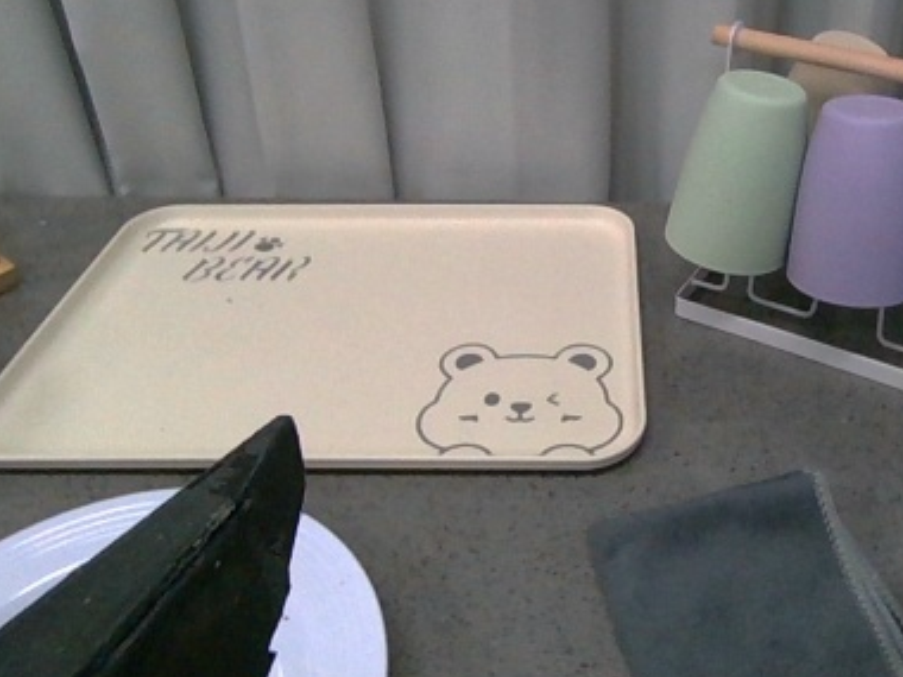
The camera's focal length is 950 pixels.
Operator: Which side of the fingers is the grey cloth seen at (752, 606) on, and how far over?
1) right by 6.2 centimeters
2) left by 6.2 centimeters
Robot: 1) right by 6.2 centimeters
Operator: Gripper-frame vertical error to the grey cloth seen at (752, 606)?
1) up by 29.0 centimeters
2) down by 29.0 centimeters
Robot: 2) down by 29.0 centimeters
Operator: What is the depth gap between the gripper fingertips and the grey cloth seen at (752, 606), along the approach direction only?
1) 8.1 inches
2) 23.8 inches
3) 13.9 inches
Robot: 1) 8.1 inches
